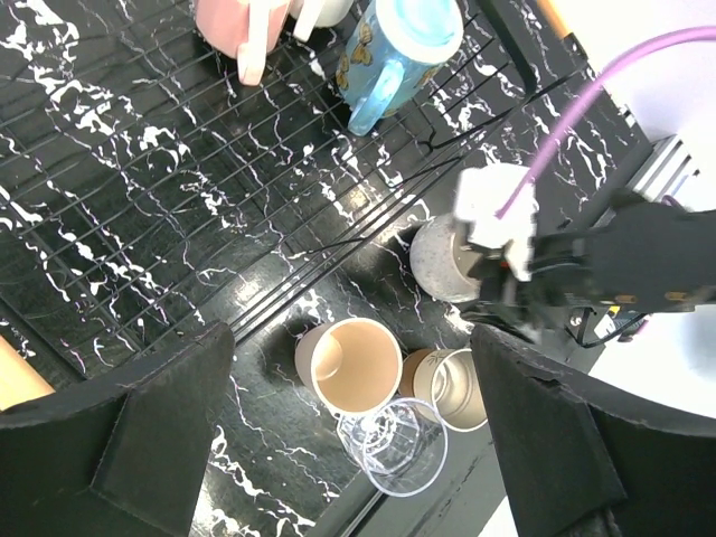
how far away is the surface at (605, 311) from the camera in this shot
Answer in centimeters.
Around 60.2cm.
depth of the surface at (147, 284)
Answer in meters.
Around 0.394m.
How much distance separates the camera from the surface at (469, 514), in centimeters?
Around 49.3cm.
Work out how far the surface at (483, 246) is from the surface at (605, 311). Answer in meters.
Around 0.431m.
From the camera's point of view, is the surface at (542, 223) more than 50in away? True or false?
False.
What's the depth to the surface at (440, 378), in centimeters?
Around 47.5cm.
